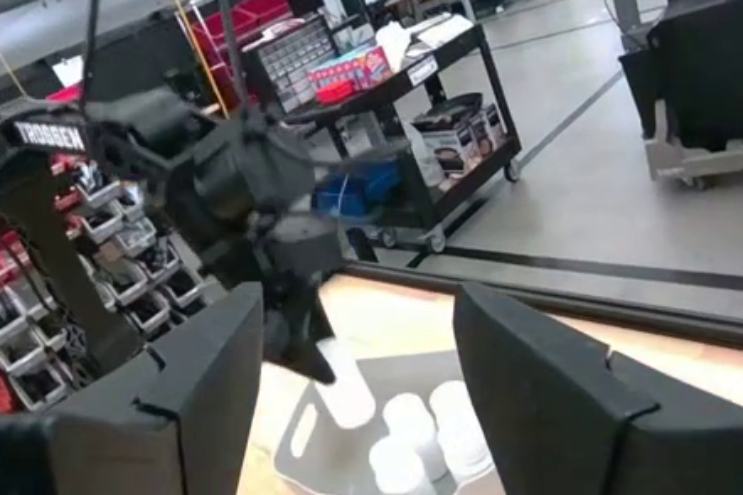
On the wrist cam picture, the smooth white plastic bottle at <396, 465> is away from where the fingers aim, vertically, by 28 centimeters down.
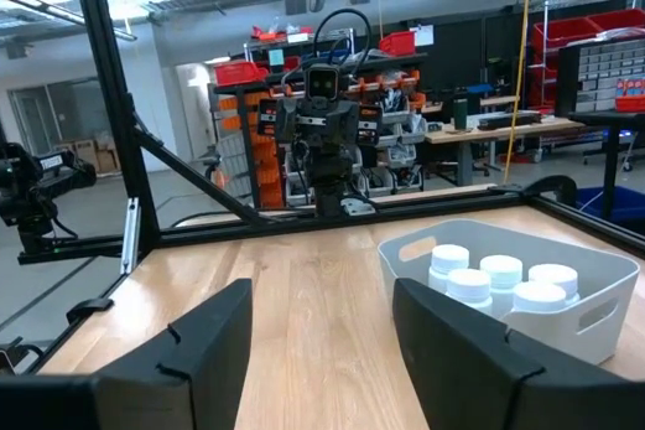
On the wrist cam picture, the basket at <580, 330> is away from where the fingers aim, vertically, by 14 centimeters down.
